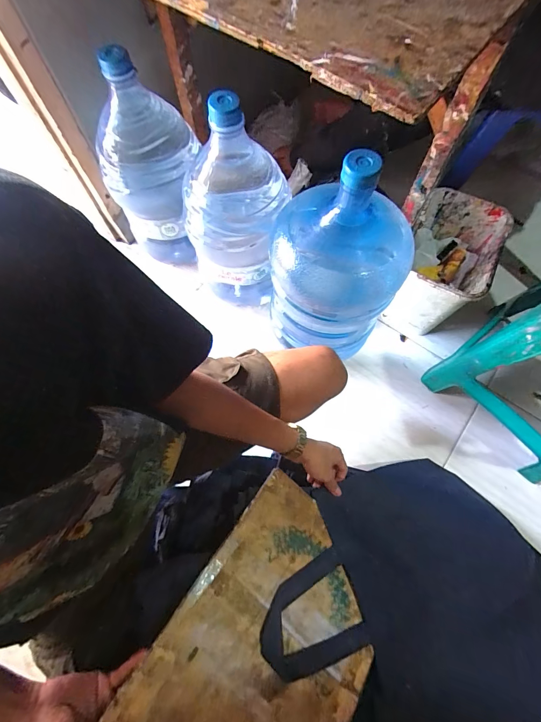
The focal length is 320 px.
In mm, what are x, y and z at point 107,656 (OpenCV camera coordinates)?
(-219, 396, 435)

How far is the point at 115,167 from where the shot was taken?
73.3 centimetres

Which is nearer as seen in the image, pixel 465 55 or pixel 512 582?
pixel 465 55

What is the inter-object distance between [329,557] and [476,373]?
0.483 metres

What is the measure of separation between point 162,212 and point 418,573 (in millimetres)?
945

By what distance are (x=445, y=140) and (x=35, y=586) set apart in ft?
2.523

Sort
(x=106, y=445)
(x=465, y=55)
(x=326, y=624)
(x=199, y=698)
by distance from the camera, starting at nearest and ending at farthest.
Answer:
(x=106, y=445) < (x=465, y=55) < (x=199, y=698) < (x=326, y=624)

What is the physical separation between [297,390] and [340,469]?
173 mm

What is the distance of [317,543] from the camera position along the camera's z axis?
1.778 ft

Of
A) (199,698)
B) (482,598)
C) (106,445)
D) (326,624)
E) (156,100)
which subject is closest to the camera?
(106,445)

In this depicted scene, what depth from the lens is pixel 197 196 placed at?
0.658 m

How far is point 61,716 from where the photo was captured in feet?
1.202

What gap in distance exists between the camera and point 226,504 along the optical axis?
59.2cm

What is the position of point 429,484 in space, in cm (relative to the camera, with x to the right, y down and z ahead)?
(33.6, 26.1, 68.7)

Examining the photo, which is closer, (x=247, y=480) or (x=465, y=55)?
(x=465, y=55)

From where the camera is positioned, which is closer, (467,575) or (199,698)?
(199,698)

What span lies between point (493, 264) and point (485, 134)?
31.0 cm

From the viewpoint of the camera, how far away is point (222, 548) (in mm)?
484

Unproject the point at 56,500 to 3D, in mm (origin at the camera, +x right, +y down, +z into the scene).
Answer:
(-189, 123, 287)

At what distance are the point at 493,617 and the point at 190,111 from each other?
49.24 inches

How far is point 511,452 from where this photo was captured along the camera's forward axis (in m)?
0.791

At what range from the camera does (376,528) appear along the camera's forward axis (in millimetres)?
589

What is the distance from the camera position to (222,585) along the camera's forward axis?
1.513 ft
